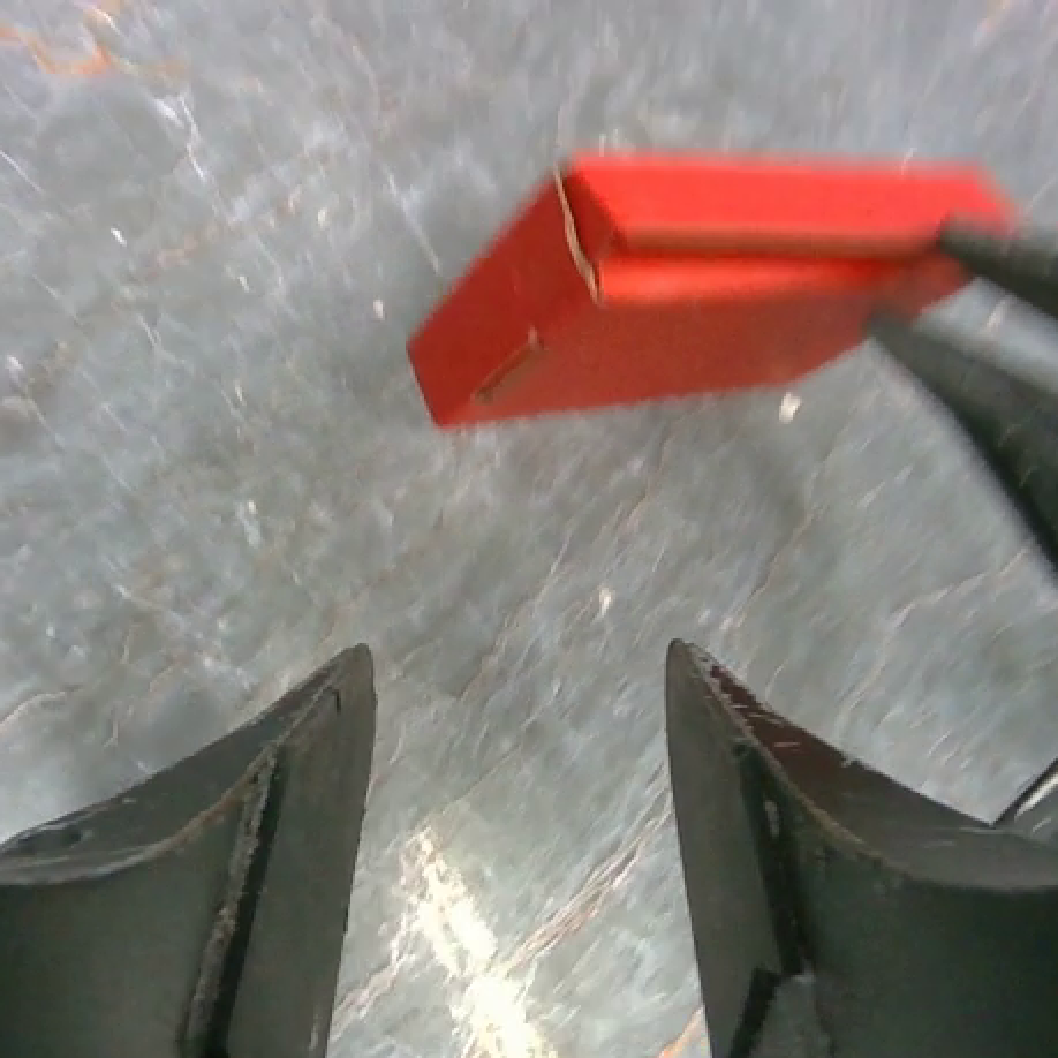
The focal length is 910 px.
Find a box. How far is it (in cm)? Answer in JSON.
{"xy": [651, 277], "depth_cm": 17.2}
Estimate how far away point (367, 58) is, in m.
0.250
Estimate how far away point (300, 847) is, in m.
0.102
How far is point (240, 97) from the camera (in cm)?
23.0
